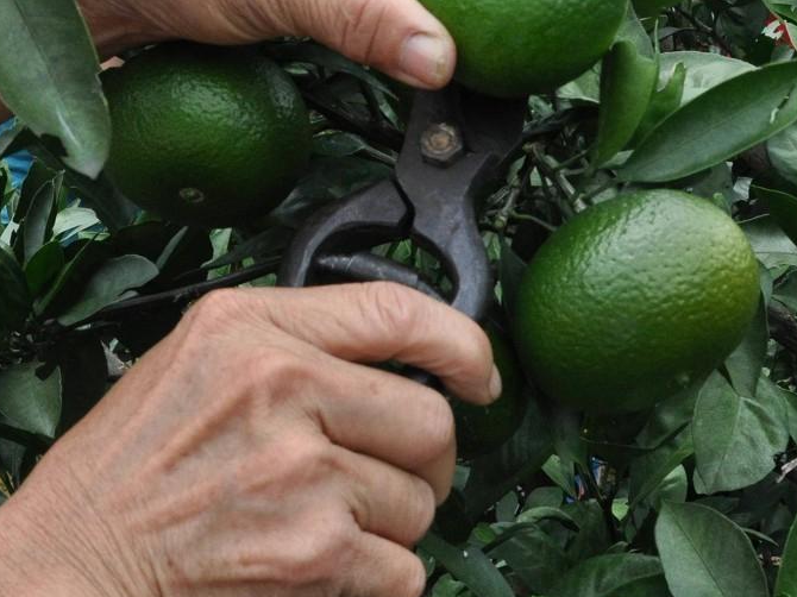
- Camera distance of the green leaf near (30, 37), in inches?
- 20.4 in
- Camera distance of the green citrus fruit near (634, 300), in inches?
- 20.4 in
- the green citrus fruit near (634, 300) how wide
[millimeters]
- 71 mm
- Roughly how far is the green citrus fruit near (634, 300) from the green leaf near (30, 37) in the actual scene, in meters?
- 0.182 m
